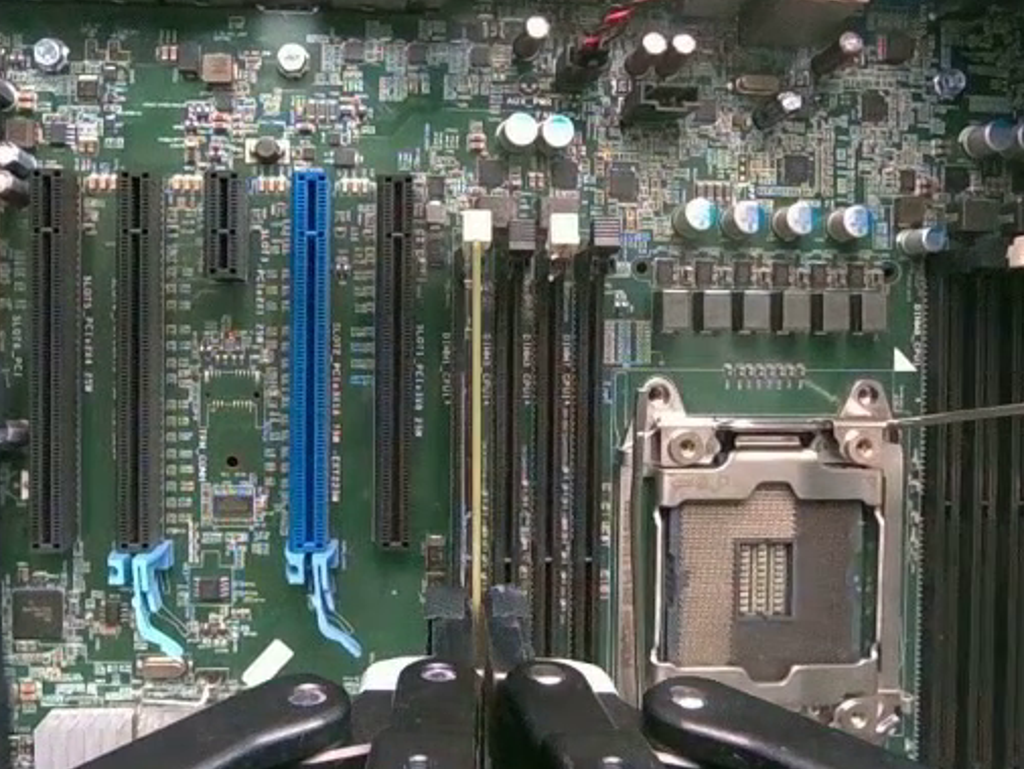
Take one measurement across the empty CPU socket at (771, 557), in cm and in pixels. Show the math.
Physical size ≈ 7.0 cm
Edge pixels: (643, 556), (902, 559)
Size in the image = √((902 − 643)² + (559 − 556)²) = 259 px
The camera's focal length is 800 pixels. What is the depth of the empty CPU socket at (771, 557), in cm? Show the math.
Distance from the camera = focal length × physical size ÷ size in the image = 800 × 7.0 ÷ 259 = 21.6 cm
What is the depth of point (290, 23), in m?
0.197
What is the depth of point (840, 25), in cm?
19.0
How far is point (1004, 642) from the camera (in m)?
0.207
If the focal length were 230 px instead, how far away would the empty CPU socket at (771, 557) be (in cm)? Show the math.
Distance from the camera = focal length × physical size ÷ size in the image = 230 × 7.0 ÷ 259 = 6.2 cm
